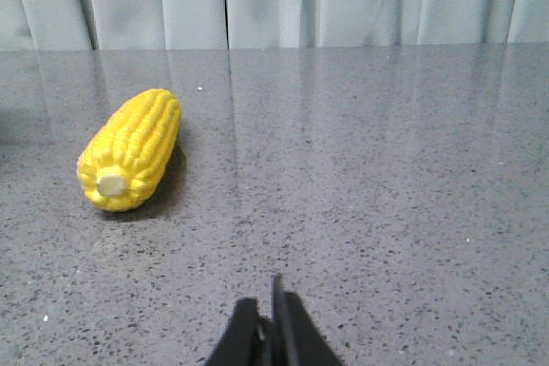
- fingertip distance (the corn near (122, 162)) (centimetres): 21
